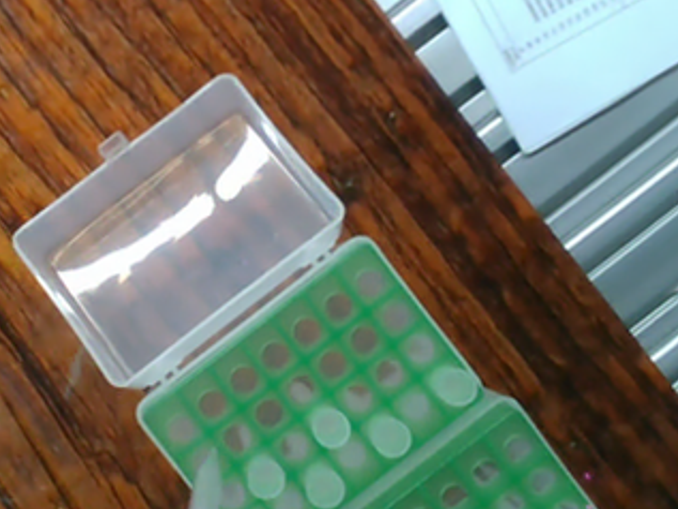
The scene depth at the spot at pixel (71,398) is 50.6 cm.
The spot at pixel (20,99) has a depth from the camera of 50.2 cm.
In this image, the depth of the spot at pixel (537,463) is roughly 40.4 cm.
